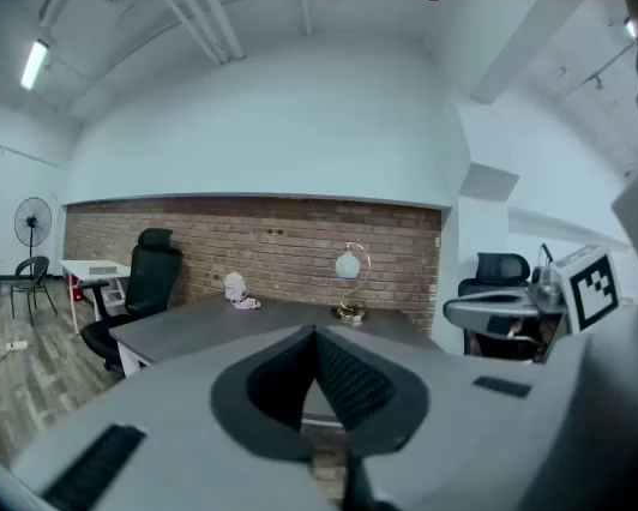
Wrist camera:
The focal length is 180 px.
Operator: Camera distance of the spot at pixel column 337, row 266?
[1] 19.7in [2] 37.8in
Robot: [2] 37.8in
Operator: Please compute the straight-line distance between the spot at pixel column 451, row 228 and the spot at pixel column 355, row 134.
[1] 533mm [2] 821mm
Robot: [2] 821mm
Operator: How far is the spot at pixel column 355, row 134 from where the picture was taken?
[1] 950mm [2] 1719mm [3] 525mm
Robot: [1] 950mm
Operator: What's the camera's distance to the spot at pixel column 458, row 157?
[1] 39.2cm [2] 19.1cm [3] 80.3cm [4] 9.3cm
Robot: [3] 80.3cm
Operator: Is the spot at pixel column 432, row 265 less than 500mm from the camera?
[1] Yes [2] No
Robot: [2] No
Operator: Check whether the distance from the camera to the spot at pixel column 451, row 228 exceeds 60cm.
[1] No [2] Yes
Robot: [2] Yes
